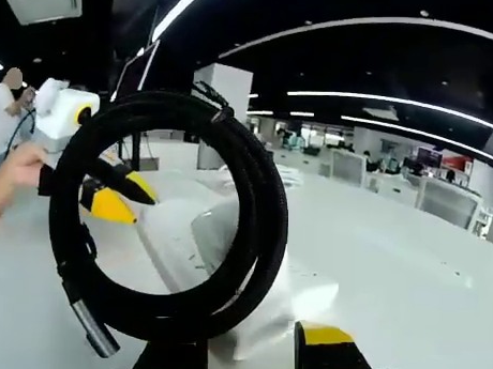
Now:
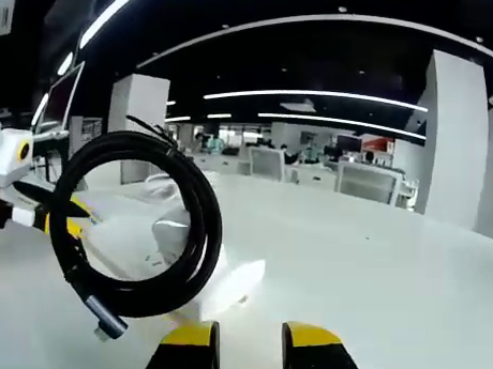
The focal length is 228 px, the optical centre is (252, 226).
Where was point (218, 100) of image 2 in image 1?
[301, 97]
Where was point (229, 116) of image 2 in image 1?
[312, 115]
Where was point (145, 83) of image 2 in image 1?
[227, 74]
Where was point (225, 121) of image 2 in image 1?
[307, 120]
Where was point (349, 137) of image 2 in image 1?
[430, 151]
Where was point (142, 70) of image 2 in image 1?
[224, 60]
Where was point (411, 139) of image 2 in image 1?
[488, 161]
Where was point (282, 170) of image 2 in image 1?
[362, 177]
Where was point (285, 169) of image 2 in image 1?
[365, 176]
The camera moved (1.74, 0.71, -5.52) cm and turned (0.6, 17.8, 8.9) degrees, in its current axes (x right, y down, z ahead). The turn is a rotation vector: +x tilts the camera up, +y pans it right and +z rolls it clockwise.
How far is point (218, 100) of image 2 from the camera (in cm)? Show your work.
Same point in image 1: (301, 97)
Lens distortion: too large to triangulate
Depth by eye ≈ 476.4 cm
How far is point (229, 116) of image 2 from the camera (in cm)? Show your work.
Same point in image 1: (312, 115)
Lens distortion: too large to triangulate
Depth by eye ≈ 486.5 cm
